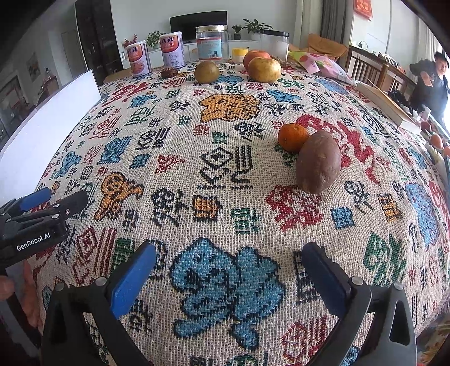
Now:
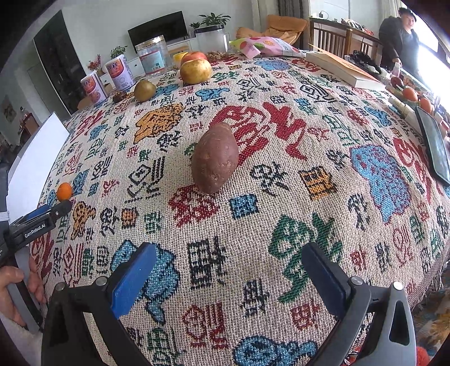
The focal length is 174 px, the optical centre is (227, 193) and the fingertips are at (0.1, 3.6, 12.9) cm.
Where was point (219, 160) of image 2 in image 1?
[332, 165]
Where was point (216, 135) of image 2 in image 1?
[328, 138]
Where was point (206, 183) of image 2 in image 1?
[316, 186]
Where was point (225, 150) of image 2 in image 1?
[335, 156]
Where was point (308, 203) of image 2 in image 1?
[386, 225]
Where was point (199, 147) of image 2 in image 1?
[315, 145]
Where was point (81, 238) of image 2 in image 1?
[114, 221]
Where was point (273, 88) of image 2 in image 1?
[343, 110]
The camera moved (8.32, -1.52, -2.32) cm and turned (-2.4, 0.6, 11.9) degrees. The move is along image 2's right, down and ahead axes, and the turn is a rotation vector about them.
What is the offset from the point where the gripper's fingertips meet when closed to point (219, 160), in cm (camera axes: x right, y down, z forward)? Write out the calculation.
Match in image 1: (332, 165)
Lens distortion: too large to triangulate
Depth ≈ 13.6 cm
Right of the camera = (x − centre x) × depth ÷ focal length = (219 − 227) × 13.6 ÷ 174 = -0.6 cm
Down from the camera = (y − centre y) × depth ÷ focal length = (160 − 193) × 13.6 ÷ 174 = -2.6 cm
From the fingertips = (right, down, depth) − fingertips = (-0.6, -2.6, 13.6) − (0.1, 3.6, 12.9) = (-0.7, -6.2, 0.7) cm
Between the fingers? no
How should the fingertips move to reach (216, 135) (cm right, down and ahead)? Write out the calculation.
Match in image 1: (328, 138)
Lens distortion: too large to triangulate
Depth ≈ 14.4 cm
Right of the camera ≈ -0.9 cm
Down from the camera ≈ -5.0 cm
From the fingertips = (right, down, depth) − fingertips = (-0.9, -5.0, 14.4) − (0.1, 3.6, 12.9) = (-1.0, -8.6, 1.5) cm
Between the fingers? no
